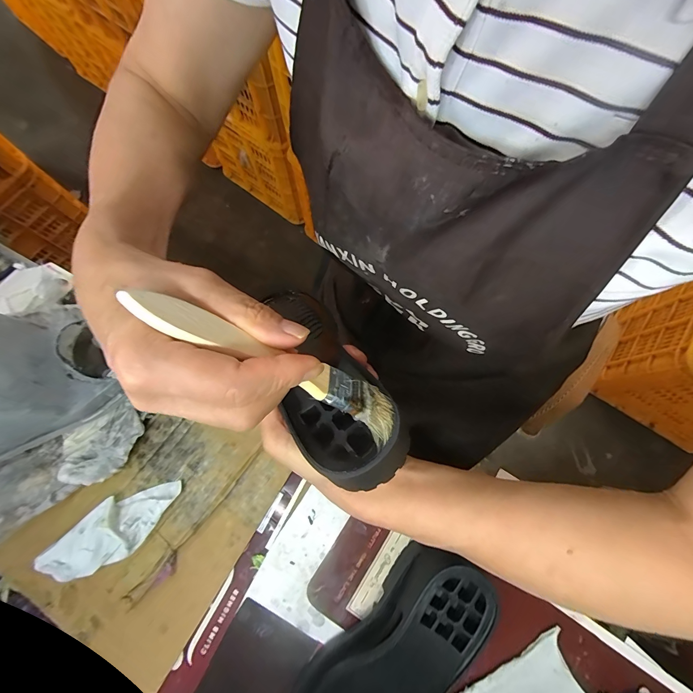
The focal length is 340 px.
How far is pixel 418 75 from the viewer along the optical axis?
6.01 inches

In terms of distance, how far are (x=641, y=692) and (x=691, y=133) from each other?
1.633ft

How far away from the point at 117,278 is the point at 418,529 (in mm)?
225

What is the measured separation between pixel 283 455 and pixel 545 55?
239mm

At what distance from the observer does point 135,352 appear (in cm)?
13.8

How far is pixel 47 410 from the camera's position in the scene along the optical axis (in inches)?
12.03

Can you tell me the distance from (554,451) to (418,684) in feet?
3.50

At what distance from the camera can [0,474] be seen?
36.1 cm

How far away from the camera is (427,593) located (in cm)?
28.2

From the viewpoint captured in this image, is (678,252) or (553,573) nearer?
(678,252)

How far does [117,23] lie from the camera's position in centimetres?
93.8

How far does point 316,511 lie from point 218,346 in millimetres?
274

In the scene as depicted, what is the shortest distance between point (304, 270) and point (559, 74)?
1.21 meters

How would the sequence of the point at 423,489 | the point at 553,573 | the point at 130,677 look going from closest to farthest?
the point at 553,573
the point at 423,489
the point at 130,677

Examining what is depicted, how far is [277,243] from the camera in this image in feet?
4.09

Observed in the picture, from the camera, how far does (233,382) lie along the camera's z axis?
143 mm

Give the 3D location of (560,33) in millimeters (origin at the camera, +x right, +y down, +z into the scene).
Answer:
(75, -109, 117)

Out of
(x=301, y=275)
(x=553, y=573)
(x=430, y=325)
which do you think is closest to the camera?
(x=553, y=573)

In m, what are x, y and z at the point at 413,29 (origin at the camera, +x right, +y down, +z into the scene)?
(0.029, -0.136, 0.144)

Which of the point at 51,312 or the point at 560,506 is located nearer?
the point at 560,506

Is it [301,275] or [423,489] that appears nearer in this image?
[423,489]

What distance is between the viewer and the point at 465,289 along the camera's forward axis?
0.650 ft

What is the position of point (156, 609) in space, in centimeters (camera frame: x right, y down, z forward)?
(-19.1, 26.5, 33.7)
